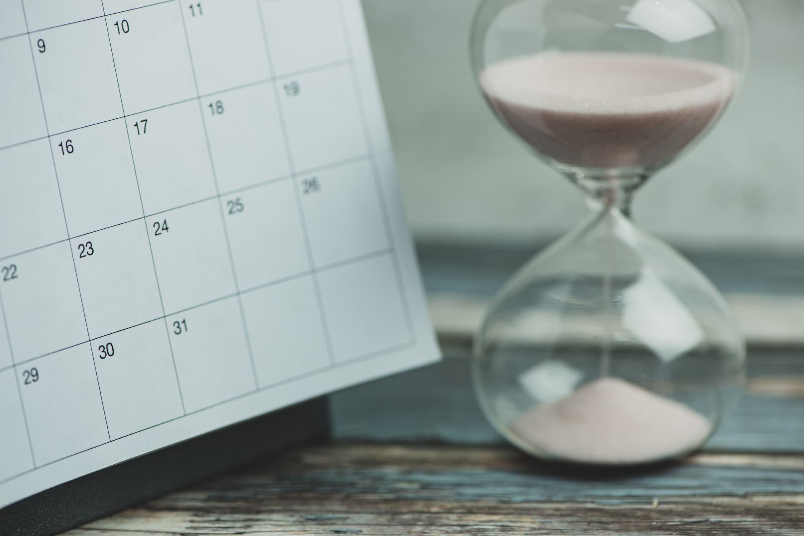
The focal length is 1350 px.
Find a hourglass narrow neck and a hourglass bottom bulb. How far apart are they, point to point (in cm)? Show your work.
Hourglass narrow neck: pixel (610, 192), depth ≈ 33.1 cm
Hourglass bottom bulb: pixel (611, 426), depth ≈ 32.7 cm
Gap across the image ≈ 5.7 cm
Depth gap = 33.1 − 32.7 = 0.4 cm
Total distance = √(gap across the image² + depth gap²) = √(5.7² + 0.4²) = 5.7 cm
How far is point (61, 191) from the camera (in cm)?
29.2
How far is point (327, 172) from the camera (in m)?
0.330
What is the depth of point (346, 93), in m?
0.334
